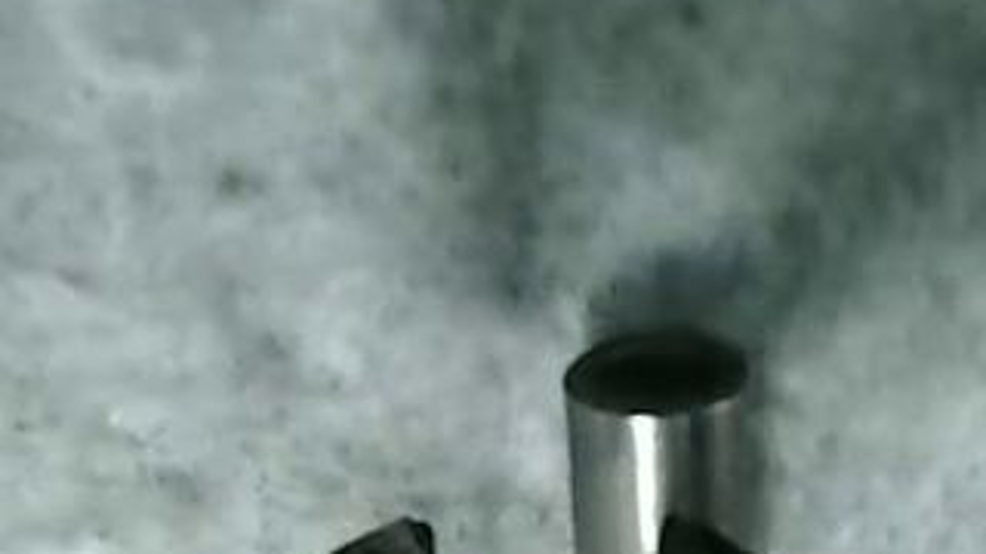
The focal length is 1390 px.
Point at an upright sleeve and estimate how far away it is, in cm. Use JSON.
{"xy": [654, 472], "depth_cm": 13.3}
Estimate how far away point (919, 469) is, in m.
0.147
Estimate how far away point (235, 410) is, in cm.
13.9
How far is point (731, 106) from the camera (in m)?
0.131
